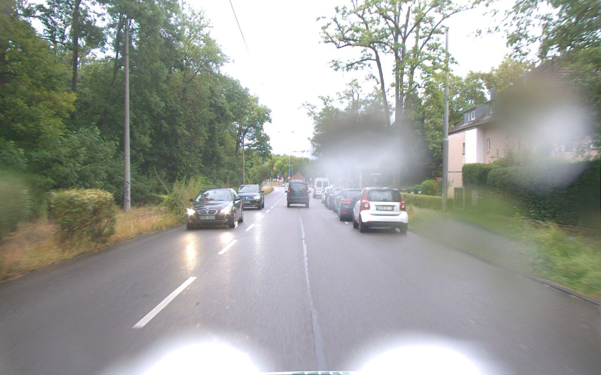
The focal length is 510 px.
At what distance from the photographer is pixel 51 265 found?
1018 centimetres

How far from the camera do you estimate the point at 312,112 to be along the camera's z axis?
60105 mm

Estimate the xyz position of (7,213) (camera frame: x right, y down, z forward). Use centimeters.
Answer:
(-501, 47, 852)

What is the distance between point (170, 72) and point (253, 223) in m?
26.3

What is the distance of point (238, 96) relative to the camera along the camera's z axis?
73632 mm

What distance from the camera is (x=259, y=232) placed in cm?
1650

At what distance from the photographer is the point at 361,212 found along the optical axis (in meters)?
18.0

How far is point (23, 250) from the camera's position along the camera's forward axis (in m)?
10.0

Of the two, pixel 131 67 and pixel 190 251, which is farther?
pixel 131 67

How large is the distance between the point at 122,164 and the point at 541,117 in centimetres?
2415

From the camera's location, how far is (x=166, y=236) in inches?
632

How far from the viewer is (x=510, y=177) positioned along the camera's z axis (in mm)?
20545

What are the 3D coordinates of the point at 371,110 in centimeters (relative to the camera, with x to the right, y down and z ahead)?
(688, -738, 5284)

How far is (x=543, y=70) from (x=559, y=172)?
11.1ft

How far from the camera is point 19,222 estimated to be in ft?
29.2

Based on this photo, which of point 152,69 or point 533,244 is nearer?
point 533,244

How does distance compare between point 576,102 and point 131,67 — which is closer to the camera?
point 576,102

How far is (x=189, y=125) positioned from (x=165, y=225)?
30254mm

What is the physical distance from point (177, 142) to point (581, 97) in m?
32.3

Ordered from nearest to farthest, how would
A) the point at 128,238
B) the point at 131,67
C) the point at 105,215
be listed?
the point at 105,215 → the point at 128,238 → the point at 131,67

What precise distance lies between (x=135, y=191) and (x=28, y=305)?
28.5m

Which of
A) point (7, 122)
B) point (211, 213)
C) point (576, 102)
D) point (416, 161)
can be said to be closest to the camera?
point (576, 102)

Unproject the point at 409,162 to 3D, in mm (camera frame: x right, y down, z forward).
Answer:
(12363, -2461, 59886)
